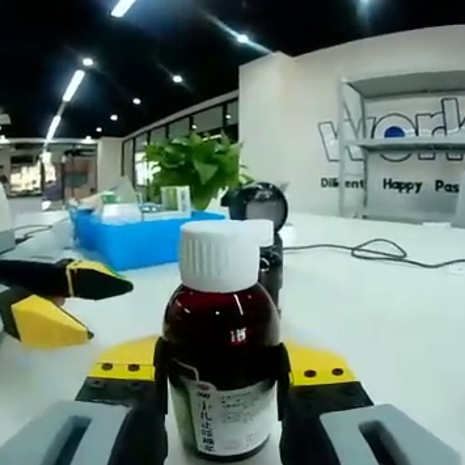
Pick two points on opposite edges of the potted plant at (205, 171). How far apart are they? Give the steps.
True size ≈ 26.3 cm
Edges: (153, 175), (241, 169)
Size in pixels = √((241 − 153)² + (175 − 169)²) = 88 px
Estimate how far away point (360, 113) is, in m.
2.447
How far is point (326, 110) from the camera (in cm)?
278.6
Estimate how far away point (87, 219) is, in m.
0.492
